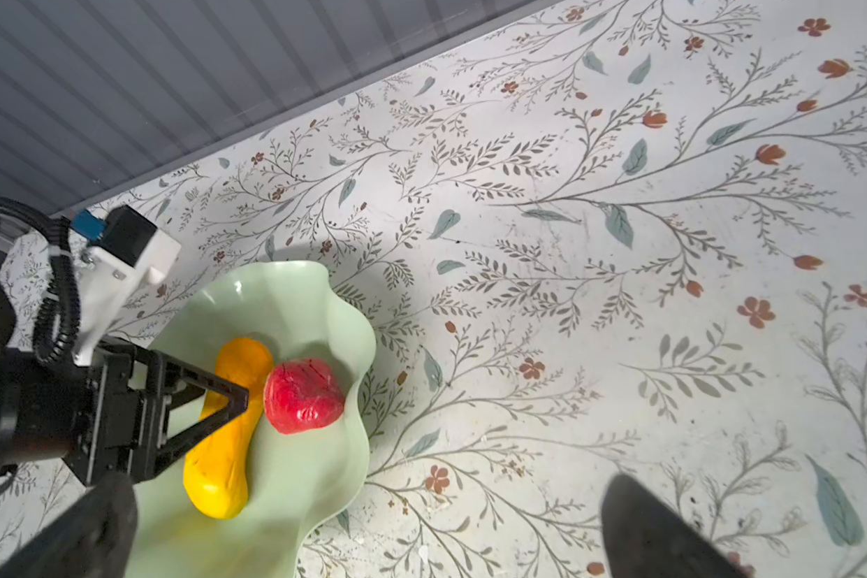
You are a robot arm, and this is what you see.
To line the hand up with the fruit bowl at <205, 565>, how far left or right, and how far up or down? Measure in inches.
left: 4.1; down: 9.2
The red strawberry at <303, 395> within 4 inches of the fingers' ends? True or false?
False.
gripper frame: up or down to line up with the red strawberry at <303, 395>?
down
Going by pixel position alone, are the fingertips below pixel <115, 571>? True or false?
False.
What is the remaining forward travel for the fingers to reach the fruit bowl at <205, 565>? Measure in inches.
4.8
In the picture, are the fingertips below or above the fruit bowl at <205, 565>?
Above.
